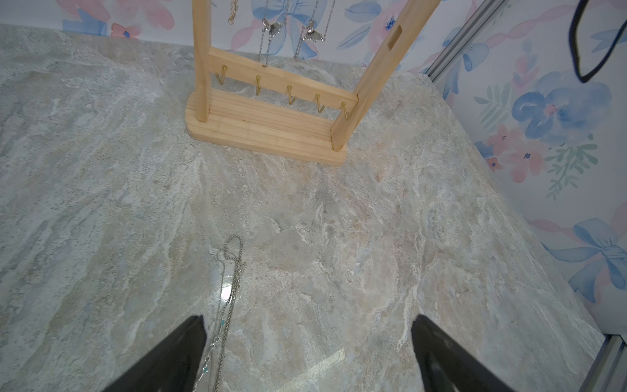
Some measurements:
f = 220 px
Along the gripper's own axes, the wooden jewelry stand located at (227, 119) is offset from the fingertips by 12.0 cm to the left, 4.2 cm up and 27.5 cm forward.
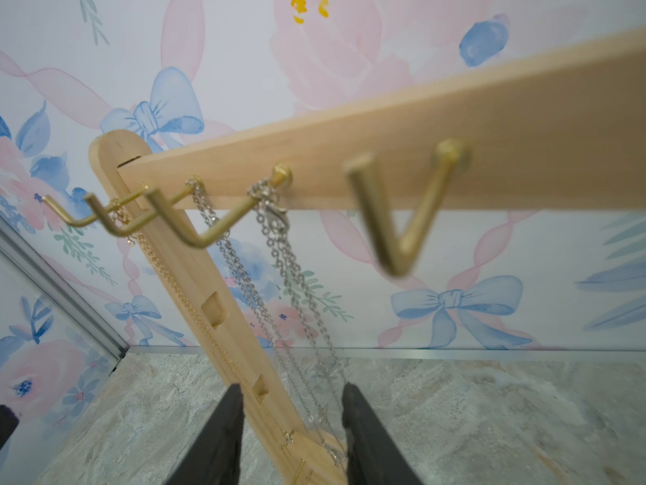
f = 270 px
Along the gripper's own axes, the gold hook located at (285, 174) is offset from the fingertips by 0.4 cm to the left, 7.1 cm up and 1.1 cm forward.
